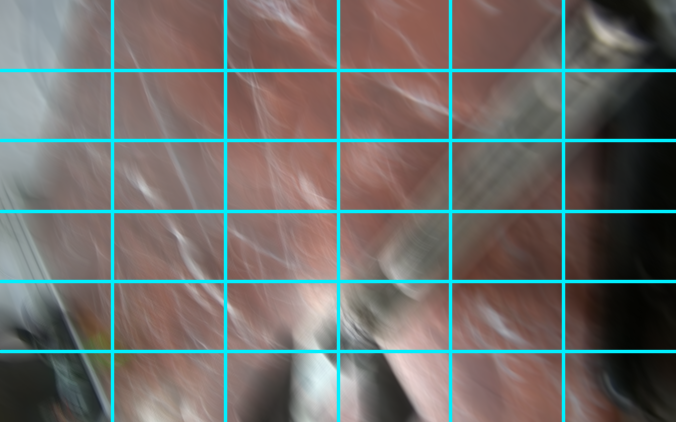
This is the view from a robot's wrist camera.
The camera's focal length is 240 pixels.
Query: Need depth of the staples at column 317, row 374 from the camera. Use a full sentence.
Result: The estimated depth of the staples at column 317, row 374 from the camera is 121 mm.
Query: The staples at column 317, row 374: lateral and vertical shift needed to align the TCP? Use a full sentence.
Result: Getting the TCP in line with the staples at column 317, row 374 takes 5 mm left and 36 mm down.
